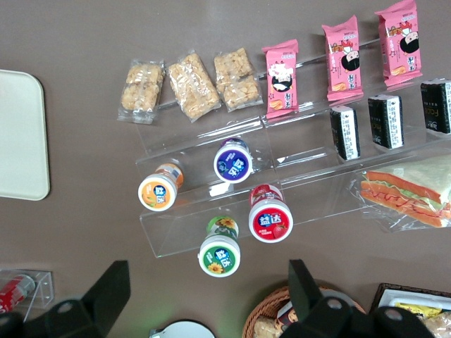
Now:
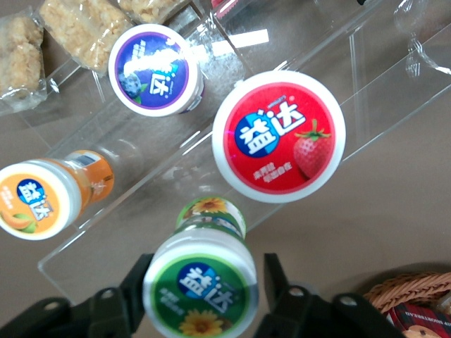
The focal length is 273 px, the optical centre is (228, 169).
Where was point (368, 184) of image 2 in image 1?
[311, 227]
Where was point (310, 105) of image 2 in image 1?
[284, 218]
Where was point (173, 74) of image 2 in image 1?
[241, 170]
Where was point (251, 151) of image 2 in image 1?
[261, 224]
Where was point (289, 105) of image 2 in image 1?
[278, 216]
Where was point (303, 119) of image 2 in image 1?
[280, 221]
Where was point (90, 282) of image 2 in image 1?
[161, 233]
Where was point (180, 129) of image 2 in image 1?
hidden
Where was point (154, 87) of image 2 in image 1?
[231, 171]
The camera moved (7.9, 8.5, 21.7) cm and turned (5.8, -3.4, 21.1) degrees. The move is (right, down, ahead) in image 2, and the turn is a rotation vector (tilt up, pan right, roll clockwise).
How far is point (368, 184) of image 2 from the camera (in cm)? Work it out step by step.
In image 1: (311, 227)
Lens distortion: small
Without the rotation = (311, 227) rotated by (-5.8, 3.4, -21.1) degrees = (352, 219)
Disparity in y = 219 − 184 = 35 px
Pixels from centre = 219 − 169 = 50 px
Depth = (focal length × move down − pixels from centre × move ahead) ÷ disparity = (273 × 8.5 − 50 × 21.7) ÷ 35 = (2320.5 − 1085) ÷ 35 = 1235.5 ÷ 35 = 35.3 cm
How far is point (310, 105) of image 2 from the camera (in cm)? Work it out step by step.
In image 1: (284, 218)
Lens distortion: small
Without the rotation = (284, 218) rotated by (-5.8, 3.4, -21.1) degrees = (322, 220)
Disparity in y = 220 − 105 = 115 px
Pixels from centre = 220 − 169 = 51 px
Depth = (focal length × move down − pixels from centre × move ahead) ÷ disparity = (273 × 8.5 − 51 × 21.7) ÷ 115 = (2320.5 − 1106.7) ÷ 115 = 1213.8 ÷ 115 = 10.6 cm
